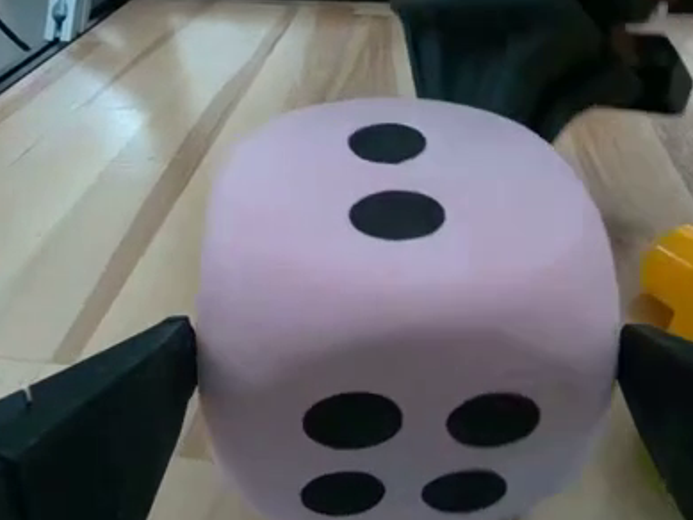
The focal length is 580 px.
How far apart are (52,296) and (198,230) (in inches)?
2.27

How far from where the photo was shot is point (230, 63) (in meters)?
0.364

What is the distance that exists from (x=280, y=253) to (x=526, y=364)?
44mm

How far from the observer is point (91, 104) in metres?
0.321

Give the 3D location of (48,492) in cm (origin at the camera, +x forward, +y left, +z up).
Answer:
(6.6, 3.3, -2.6)

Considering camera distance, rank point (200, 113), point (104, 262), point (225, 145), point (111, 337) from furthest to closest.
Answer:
point (200, 113), point (225, 145), point (104, 262), point (111, 337)

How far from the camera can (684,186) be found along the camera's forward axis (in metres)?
0.253

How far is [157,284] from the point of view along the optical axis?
20.9cm

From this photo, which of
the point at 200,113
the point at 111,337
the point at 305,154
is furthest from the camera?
the point at 200,113

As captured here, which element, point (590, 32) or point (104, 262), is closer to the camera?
point (590, 32)

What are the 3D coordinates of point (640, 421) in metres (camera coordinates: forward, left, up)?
(0.099, -0.051, -0.028)

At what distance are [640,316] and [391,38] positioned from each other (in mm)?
273

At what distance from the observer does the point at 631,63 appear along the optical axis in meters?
0.177

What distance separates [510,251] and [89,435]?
0.068m

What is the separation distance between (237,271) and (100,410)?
0.031 m

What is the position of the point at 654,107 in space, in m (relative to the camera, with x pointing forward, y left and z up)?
(0.221, -0.120, 0.059)

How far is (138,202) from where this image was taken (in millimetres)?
249

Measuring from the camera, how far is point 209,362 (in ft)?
0.334

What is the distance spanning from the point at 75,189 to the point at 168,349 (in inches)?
7.53

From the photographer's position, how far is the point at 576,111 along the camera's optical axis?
182 millimetres

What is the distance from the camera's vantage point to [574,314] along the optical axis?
96 mm

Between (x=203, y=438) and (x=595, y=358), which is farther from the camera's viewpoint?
(x=203, y=438)

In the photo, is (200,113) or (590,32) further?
(200,113)
